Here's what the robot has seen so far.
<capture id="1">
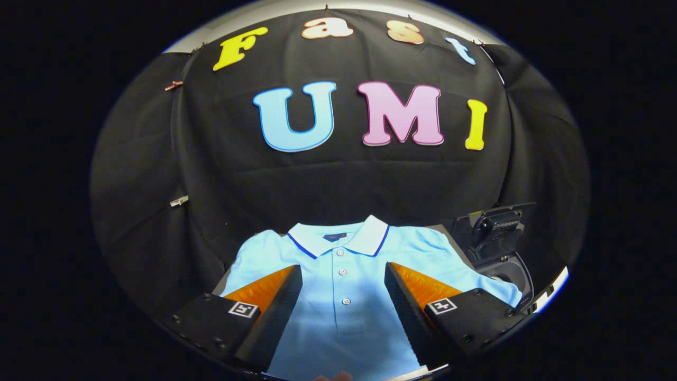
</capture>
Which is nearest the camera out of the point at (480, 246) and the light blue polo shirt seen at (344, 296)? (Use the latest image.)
the light blue polo shirt seen at (344, 296)
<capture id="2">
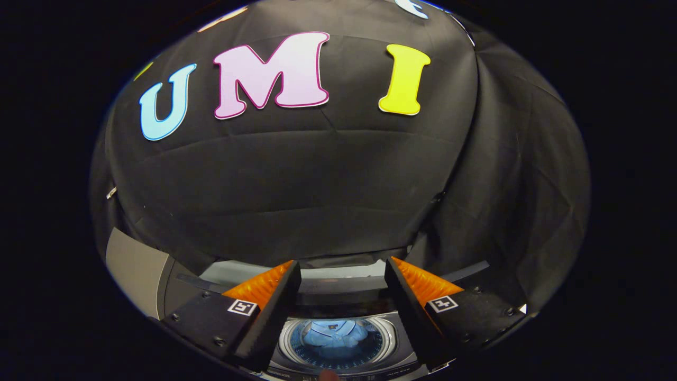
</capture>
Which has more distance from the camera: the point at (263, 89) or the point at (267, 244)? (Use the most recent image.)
the point at (267, 244)
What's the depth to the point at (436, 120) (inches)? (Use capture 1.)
23.9 in
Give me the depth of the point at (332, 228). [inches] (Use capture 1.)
12.3 in
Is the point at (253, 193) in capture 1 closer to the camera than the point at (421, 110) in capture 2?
no
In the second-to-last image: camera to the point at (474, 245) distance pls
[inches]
37.7 in
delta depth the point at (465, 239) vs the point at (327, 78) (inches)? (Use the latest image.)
10.3 in
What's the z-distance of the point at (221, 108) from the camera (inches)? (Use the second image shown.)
14.4 in
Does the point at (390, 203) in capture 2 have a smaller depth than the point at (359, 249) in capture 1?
no
